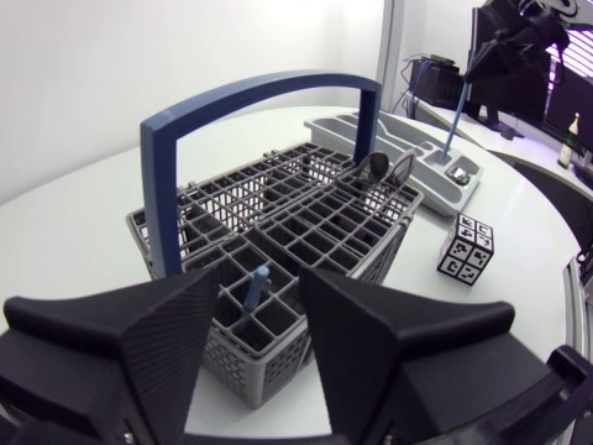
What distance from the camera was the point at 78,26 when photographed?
0.306m

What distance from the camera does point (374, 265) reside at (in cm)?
19.9

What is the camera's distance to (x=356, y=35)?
0.985 m

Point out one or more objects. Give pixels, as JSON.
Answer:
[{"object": "thin blue stick", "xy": [256, 287]}]

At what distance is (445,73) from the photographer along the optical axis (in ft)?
3.546

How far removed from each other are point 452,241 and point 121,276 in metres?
0.395

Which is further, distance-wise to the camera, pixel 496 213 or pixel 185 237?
pixel 496 213

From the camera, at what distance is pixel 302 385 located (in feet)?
0.701

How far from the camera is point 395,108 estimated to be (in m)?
1.457

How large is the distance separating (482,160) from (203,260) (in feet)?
2.762

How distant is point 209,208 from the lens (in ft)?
0.682

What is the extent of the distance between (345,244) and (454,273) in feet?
0.752

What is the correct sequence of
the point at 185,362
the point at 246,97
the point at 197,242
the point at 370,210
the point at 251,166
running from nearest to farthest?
the point at 185,362, the point at 246,97, the point at 197,242, the point at 370,210, the point at 251,166

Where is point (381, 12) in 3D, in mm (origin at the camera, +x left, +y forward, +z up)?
(-456, 1044, 997)

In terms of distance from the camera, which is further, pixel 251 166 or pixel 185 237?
pixel 251 166

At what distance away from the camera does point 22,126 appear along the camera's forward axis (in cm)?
31.4

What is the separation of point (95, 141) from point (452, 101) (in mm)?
1497

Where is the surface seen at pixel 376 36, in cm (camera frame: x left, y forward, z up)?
(-42.0, 110.7, 88.3)
